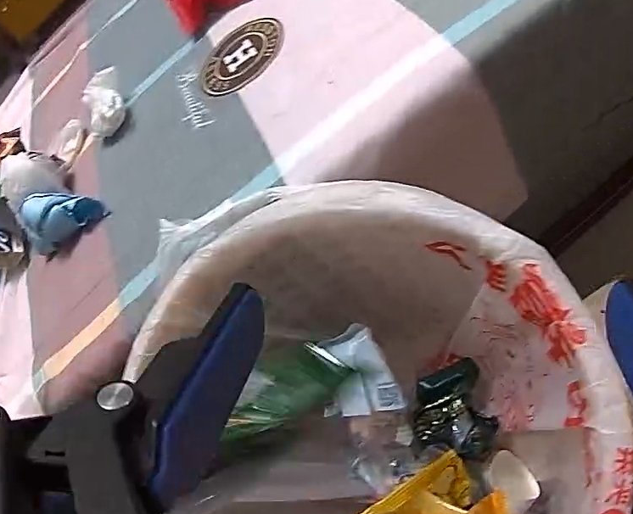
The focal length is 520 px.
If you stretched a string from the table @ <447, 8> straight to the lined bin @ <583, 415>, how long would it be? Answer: ~25.8 cm.
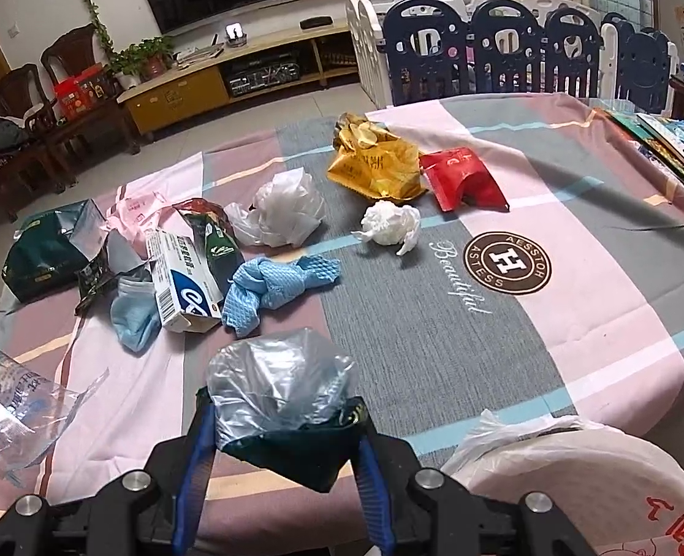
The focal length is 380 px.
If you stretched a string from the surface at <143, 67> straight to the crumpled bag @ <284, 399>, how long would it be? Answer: ~251.1 cm.
